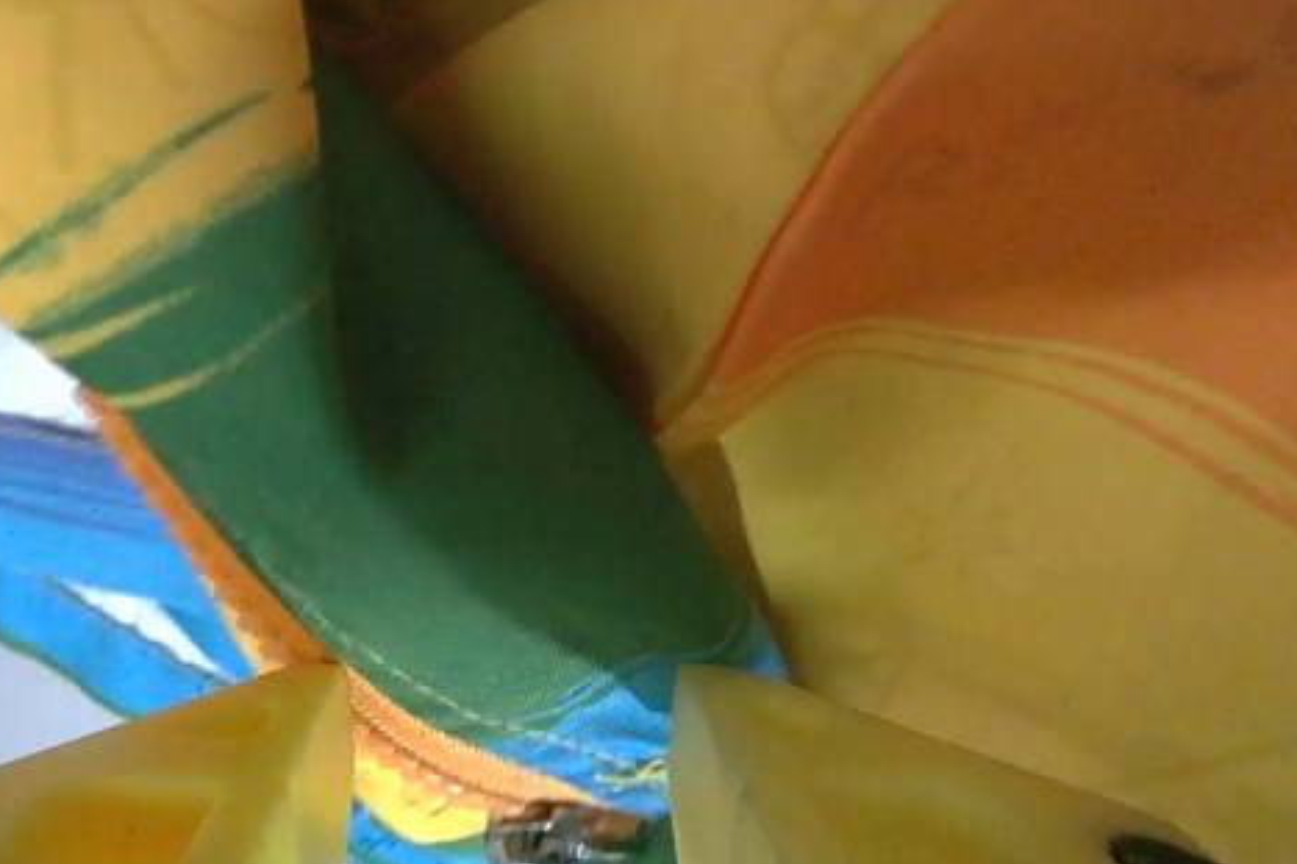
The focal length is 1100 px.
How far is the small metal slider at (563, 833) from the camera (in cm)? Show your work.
Physical size ≈ 1.9 cm
Opposite edges: (486, 849), (644, 817)
Apparent size = √((644 - 486)² + (849 - 817)²) = 161 px
Distance from the camera = focal length × physical size / apparent size = 1100 × 1.9 / 161 = 13.0 cm
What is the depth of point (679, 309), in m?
0.087
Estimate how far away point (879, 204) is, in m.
0.078
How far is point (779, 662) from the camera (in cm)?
10.3
